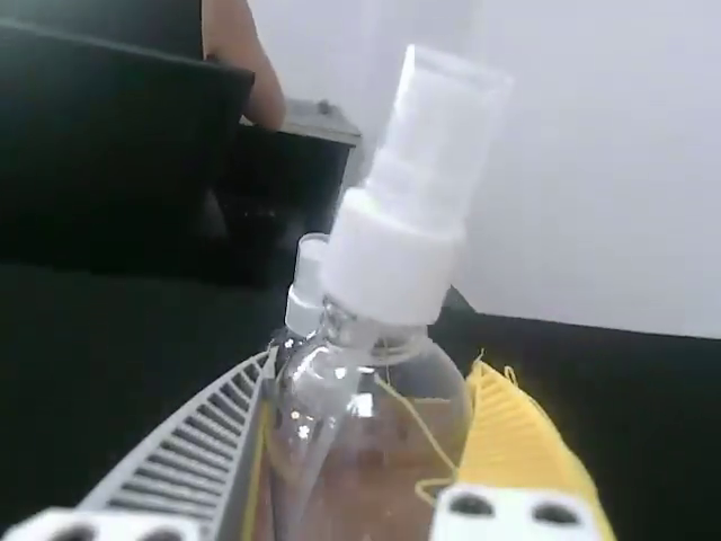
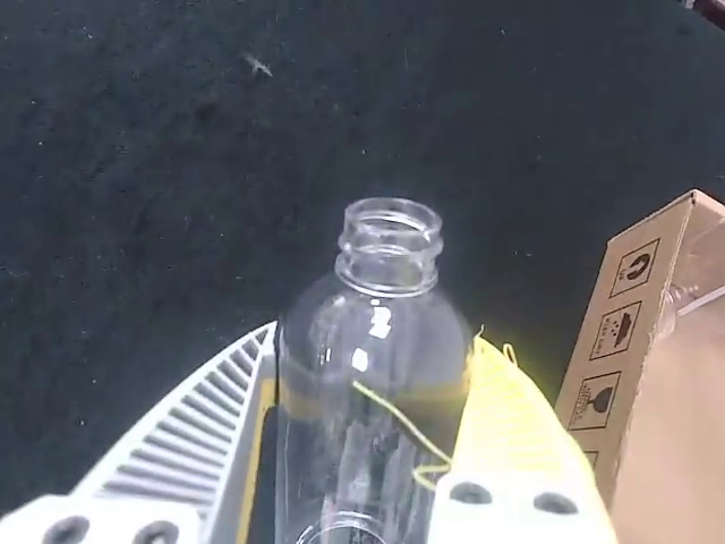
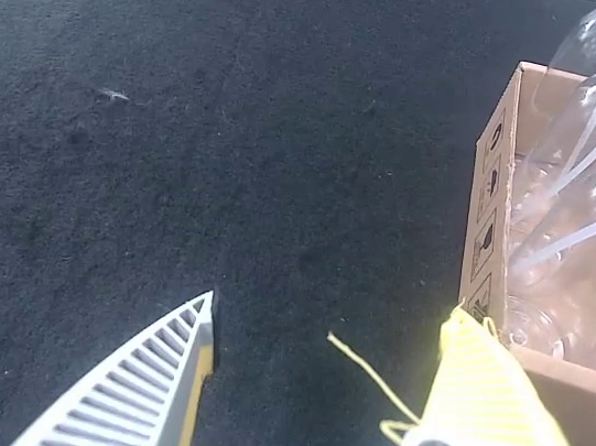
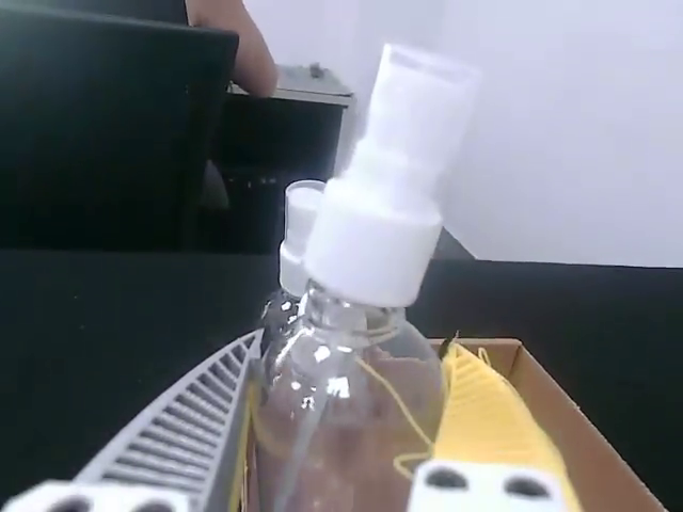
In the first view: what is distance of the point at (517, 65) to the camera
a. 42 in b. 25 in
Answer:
a. 42 in
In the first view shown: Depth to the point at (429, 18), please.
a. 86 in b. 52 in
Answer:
b. 52 in
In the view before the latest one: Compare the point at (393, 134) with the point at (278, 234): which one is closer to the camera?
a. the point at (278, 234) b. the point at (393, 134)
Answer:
a. the point at (278, 234)
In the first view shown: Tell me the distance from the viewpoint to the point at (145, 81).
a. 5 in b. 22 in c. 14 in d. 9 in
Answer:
b. 22 in
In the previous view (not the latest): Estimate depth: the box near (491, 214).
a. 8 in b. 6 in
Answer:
a. 8 in
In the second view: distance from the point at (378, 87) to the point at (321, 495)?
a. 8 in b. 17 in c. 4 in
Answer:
a. 8 in
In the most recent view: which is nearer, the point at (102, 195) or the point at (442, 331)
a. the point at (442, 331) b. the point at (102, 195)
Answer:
a. the point at (442, 331)
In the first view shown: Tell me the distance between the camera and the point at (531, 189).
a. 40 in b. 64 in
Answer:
a. 40 in
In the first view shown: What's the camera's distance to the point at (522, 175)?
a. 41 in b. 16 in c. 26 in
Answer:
a. 41 in
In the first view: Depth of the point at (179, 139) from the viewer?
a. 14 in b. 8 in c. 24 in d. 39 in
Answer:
c. 24 in
